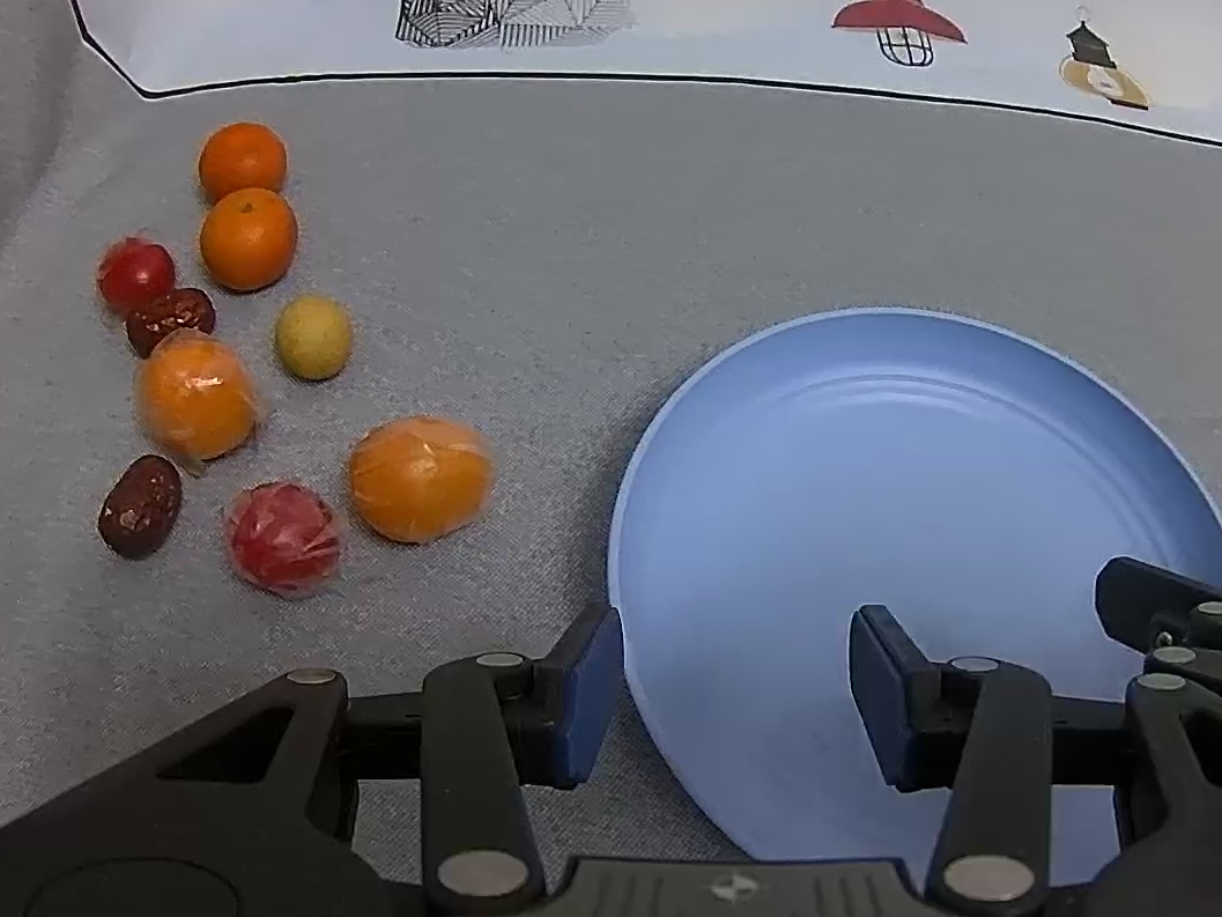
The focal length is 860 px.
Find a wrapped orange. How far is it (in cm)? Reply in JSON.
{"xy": [421, 479], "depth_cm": 21.8}
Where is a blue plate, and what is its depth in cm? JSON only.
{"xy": [883, 453], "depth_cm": 27.3}
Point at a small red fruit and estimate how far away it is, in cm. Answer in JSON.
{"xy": [134, 276], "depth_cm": 24.5}
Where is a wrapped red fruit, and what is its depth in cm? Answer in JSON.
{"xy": [284, 540], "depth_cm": 20.0}
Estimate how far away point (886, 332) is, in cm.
28.4
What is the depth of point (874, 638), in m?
0.125
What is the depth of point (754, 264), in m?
0.325
